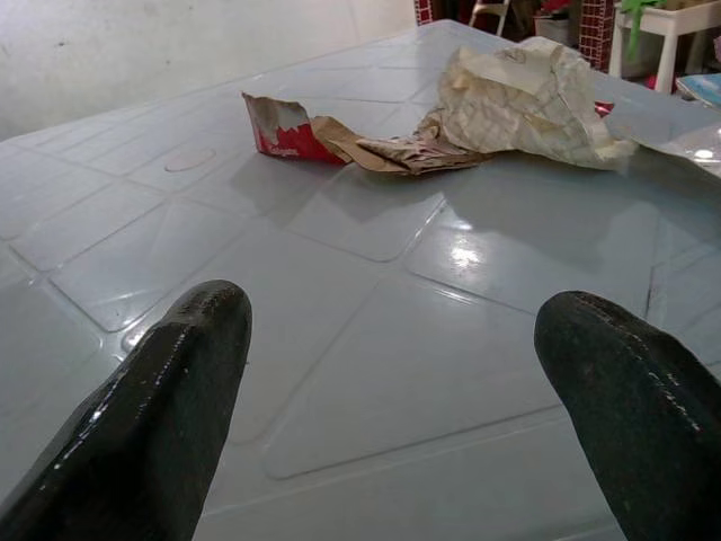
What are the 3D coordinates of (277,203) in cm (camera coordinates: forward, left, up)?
(31.4, 5.8, 4.7)

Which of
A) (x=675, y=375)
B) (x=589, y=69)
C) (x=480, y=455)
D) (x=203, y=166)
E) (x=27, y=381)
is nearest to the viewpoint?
(x=675, y=375)

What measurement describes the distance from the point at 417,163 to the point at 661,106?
173 mm

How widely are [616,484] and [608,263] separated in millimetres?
134

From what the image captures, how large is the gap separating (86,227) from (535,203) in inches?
12.94

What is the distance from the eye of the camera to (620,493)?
7.5 centimetres

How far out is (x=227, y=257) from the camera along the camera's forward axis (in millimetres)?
265

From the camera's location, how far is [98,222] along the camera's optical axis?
1.175 ft

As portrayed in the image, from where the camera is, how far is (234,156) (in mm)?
421

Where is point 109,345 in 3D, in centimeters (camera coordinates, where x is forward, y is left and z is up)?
(21.9, 12.1, -3.5)

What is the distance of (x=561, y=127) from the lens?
261mm

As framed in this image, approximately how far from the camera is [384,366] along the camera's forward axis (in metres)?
0.17

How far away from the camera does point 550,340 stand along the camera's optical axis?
0.325 feet

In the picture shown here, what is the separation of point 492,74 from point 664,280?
160 millimetres

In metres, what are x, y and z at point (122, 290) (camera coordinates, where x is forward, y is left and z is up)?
(0.260, 0.137, -0.011)

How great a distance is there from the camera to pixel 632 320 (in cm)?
8.1

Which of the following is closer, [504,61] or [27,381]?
[27,381]

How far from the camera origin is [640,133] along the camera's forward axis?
0.28 m

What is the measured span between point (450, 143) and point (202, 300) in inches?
10.23

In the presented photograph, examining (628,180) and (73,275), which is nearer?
(628,180)

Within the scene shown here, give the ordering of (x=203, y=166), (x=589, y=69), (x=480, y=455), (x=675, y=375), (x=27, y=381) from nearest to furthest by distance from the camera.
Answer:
(x=675, y=375)
(x=480, y=455)
(x=27, y=381)
(x=589, y=69)
(x=203, y=166)
